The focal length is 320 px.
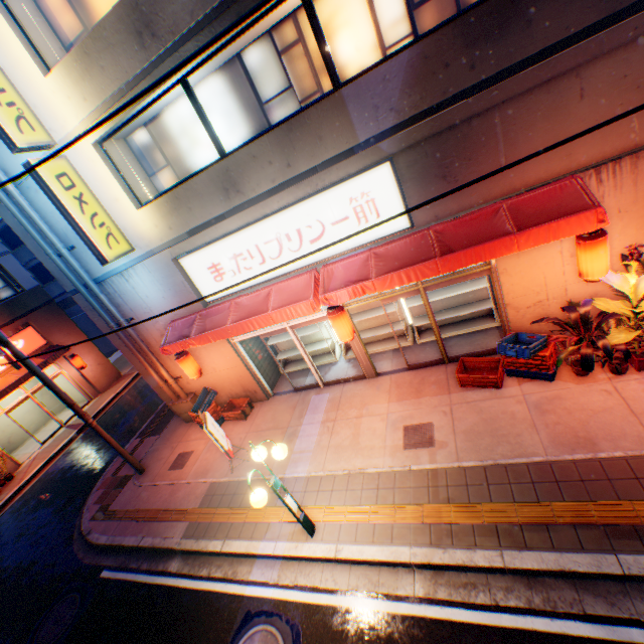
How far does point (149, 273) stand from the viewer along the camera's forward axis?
30.0 ft

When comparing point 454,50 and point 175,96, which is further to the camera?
point 175,96

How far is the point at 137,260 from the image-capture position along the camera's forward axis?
8.98 m

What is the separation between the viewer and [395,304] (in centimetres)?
980

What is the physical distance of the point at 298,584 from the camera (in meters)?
5.89

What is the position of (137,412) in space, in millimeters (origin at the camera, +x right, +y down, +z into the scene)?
(-8790, 4287, 15328)

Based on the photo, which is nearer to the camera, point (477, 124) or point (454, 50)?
point (454, 50)

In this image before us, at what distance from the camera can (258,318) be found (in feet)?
25.8

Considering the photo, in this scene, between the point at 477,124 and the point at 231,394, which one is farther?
the point at 231,394

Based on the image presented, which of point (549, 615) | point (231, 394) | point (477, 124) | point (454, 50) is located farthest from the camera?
point (231, 394)

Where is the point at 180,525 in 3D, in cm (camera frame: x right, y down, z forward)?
(-351, 506, 799)

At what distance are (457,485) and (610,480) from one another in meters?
2.25

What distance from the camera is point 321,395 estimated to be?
9.88 m

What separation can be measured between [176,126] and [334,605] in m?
10.5

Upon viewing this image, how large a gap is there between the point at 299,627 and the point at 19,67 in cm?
1225

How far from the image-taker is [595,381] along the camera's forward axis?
6.43 m

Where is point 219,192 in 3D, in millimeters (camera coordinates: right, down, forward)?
(-2343, -2966, 7387)

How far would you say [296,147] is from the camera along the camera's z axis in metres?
6.51

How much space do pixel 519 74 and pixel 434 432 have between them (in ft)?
22.0

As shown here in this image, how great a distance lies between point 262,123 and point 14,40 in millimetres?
5170

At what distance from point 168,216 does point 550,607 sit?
33.2 ft

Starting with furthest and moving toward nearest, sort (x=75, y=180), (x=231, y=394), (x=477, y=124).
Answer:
(x=231, y=394) > (x=75, y=180) > (x=477, y=124)

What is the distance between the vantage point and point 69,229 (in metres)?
8.95
